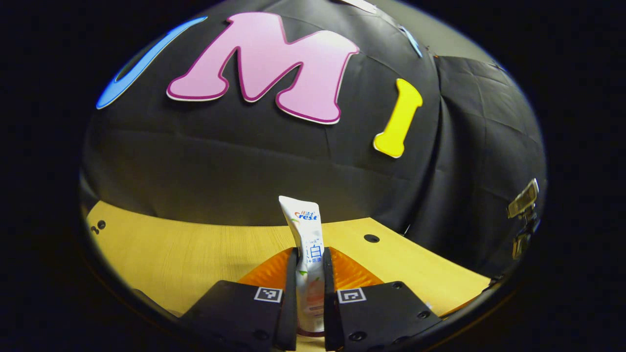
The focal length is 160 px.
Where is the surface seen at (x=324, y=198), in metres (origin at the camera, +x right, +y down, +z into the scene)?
(0.030, 0.054, 0.398)

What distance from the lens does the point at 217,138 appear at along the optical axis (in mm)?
226

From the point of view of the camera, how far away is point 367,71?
0.29m

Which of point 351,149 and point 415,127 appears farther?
point 415,127

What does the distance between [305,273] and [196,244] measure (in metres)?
0.29

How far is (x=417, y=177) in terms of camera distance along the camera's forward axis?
602mm

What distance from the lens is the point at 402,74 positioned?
1.138 feet

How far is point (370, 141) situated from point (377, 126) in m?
0.05

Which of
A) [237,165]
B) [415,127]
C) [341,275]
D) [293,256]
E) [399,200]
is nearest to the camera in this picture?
[341,275]

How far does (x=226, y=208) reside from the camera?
0.976 feet

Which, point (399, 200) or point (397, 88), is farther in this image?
point (399, 200)

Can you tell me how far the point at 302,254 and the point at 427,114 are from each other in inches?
28.81

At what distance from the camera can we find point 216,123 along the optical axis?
0.21m

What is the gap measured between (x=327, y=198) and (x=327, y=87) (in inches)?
11.94

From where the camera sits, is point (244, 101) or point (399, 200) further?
point (399, 200)

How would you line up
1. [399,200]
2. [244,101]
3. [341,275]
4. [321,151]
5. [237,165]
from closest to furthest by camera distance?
[341,275]
[244,101]
[237,165]
[321,151]
[399,200]

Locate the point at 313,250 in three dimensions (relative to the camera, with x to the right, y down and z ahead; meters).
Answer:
(0.001, 0.066, 0.118)

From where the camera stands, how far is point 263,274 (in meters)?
0.08

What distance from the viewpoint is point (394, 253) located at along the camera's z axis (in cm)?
35.6

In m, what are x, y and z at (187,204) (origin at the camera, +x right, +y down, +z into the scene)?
(-0.266, 0.059, 0.249)

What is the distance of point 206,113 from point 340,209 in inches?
16.86

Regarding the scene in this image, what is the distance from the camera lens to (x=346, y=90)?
29.2 cm

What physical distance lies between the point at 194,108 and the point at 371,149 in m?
0.42
